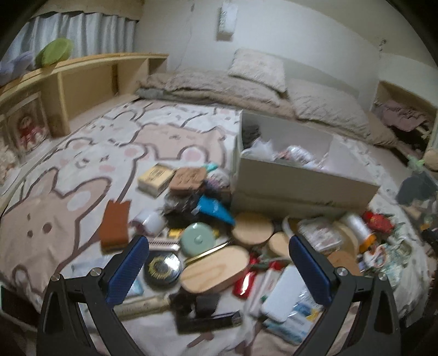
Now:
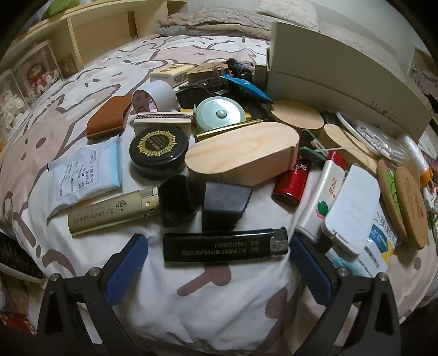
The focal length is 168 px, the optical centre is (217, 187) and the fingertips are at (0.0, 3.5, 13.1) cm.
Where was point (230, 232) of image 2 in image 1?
[210, 316]
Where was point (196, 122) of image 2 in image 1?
[182, 249]
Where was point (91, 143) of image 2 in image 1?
[106, 254]
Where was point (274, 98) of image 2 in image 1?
[237, 211]
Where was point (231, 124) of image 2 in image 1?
[205, 250]
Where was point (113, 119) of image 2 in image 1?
[119, 236]
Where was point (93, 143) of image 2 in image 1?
[106, 253]
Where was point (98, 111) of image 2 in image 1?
[103, 220]
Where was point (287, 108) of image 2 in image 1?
[245, 223]
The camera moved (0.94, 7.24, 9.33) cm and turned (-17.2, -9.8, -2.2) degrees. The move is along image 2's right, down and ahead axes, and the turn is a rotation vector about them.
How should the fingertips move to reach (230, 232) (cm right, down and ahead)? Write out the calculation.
In image 1: (210, 316)
Lens distortion: too large to triangulate
Depth ≈ 9.9 cm
Right of the camera = (x − centre x) × depth ÷ focal length = (230 − 217) × 9.9 ÷ 168 = 0.8 cm
Down from the camera = (y − centre y) × depth ÷ focal length = (232 − 187) × 9.9 ÷ 168 = 2.7 cm
From the fingertips = (right, down, depth) − fingertips = (0.8, 2.7, 9.9) − (0.0, 3.5, 13.1) = (0.8, -0.8, -3.2) cm
Between the fingers? maybe
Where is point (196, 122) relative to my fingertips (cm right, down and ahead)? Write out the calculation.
In image 1: (182, 249)
Lens distortion: too large to triangulate
Depth ≈ 14.9 cm
Right of the camera ≈ -1.9 cm
Down from the camera ≈ -6.1 cm
From the fingertips = (right, down, depth) − fingertips = (-1.9, -6.1, 14.9) − (0.0, 3.5, 13.1) = (-1.9, -9.6, 1.8) cm
Between the fingers? no
